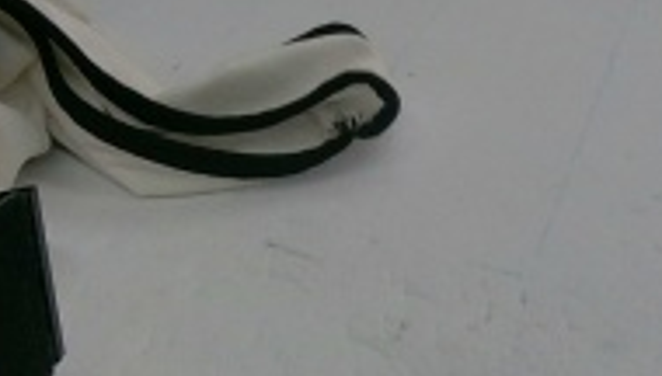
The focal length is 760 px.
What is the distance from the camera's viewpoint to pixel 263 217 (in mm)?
207

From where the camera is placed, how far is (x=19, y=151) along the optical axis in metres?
0.223

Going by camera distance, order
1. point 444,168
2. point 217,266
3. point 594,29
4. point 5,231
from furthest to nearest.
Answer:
point 594,29 → point 444,168 → point 217,266 → point 5,231

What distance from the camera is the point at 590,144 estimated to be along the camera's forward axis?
0.227m

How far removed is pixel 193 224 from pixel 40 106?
0.069 meters

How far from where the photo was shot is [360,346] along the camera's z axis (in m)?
0.168

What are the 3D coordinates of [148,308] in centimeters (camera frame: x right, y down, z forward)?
(-4.4, 2.9, 18.2)

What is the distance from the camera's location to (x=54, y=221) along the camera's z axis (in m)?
0.212

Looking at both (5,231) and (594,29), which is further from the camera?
(594,29)

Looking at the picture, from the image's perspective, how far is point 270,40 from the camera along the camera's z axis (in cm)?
29.8

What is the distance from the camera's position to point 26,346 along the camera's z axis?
0.277 feet

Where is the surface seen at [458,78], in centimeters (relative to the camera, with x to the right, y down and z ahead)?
(4.4, -3.8, 26.5)

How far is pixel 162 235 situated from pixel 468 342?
3.44 inches

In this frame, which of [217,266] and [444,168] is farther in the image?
[444,168]

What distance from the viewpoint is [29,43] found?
230mm

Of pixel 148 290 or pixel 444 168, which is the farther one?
pixel 444 168

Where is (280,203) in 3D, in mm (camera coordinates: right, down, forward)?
(-14, 5, 213)

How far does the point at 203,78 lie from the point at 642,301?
0.139 metres

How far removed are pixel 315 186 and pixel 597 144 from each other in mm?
86

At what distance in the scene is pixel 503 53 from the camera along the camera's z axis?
0.277 metres

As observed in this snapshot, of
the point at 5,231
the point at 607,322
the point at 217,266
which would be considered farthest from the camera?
the point at 217,266

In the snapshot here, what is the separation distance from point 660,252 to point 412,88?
4.10 inches

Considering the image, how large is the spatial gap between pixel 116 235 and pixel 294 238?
1.92 inches
